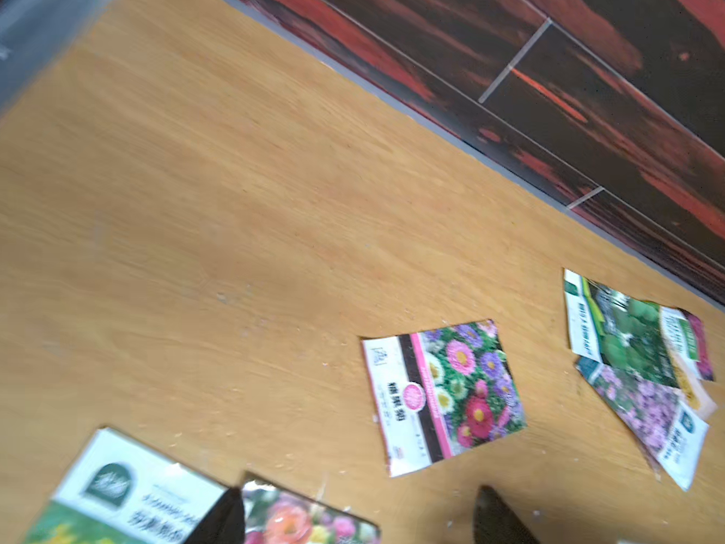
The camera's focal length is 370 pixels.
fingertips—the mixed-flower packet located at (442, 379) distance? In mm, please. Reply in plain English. The mixed-flower packet located at (442, 379) lies roughly 291 millimetres from the fingertips.
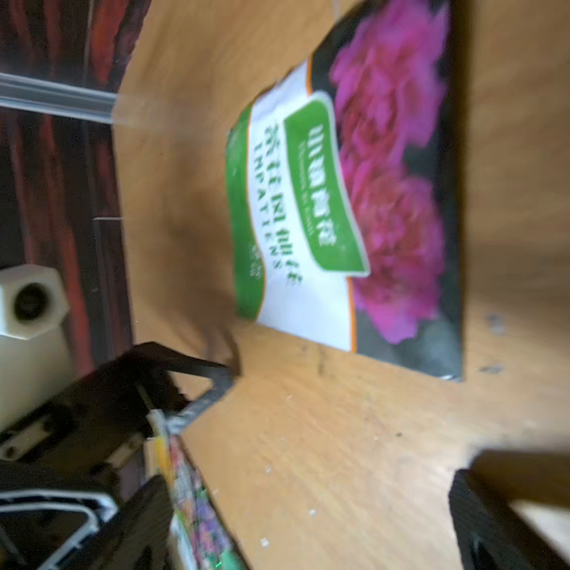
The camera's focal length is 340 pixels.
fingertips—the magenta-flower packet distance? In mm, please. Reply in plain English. The magenta-flower packet lies roughly 94 millimetres from the fingertips.
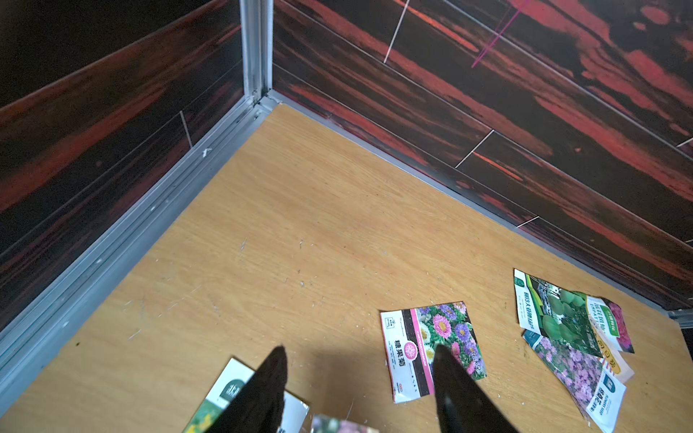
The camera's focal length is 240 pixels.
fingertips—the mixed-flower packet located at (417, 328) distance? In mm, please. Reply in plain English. The mixed-flower packet located at (417, 328) lies roughly 338 millimetres from the fingertips.
